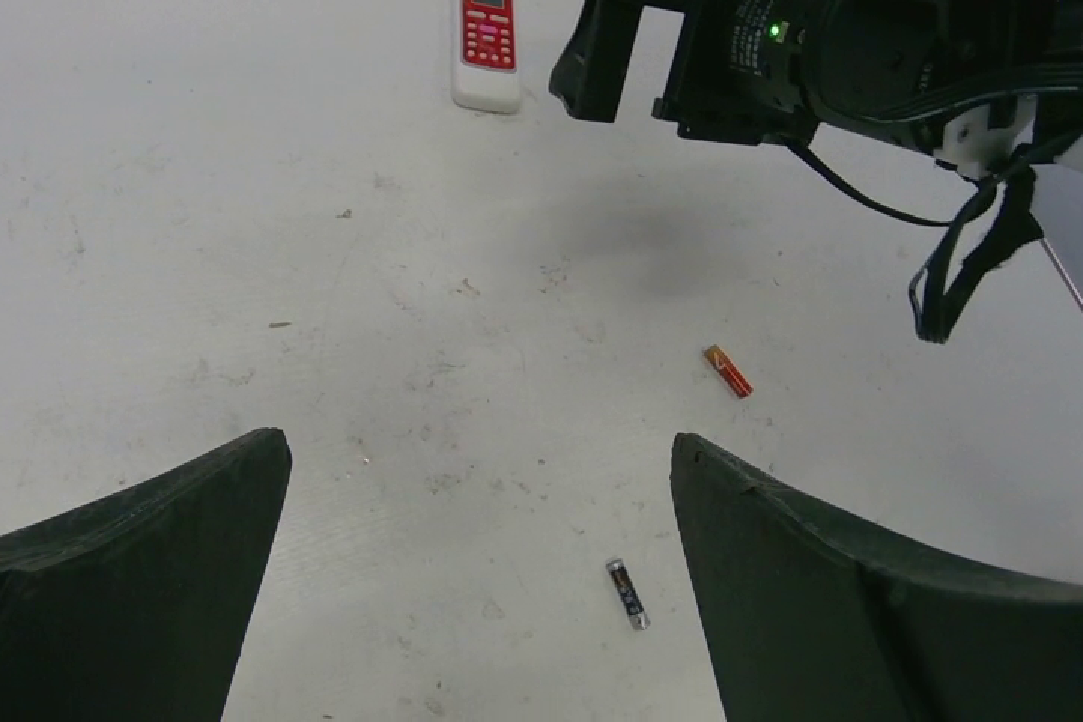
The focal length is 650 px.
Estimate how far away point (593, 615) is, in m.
0.39
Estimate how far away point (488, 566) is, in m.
0.39
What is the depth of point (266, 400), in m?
0.39
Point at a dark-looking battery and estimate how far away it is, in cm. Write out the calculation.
Pixel: (617, 567)
Edge pixels: (613, 560), (644, 629)
Size in pixels = √((644 − 613)² + (629 − 560)²) = 76 px
True size ≈ 4.4 cm
Distance from the camera = focal length × true size ÷ size in pixels = 650 × 4.4 ÷ 76 = 37.6 cm
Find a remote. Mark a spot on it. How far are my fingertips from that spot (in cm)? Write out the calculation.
Where the fingertips would meet: pixel (477, 443), depth ≈ 14.9 cm
Remote: pixel (483, 74), depth ≈ 50.0 cm
Forward = object depth − fingertip depth = 50.0 − 14.9 = 35.1 cm
Right of the fingertips ≈ -0.8 cm
Down from the fingertips ≈ -24.4 cm
Total distance = √(forward² + right² + down²) = √(35.1² + (-0.8)² + (-24.4)²) = 42.8 cm
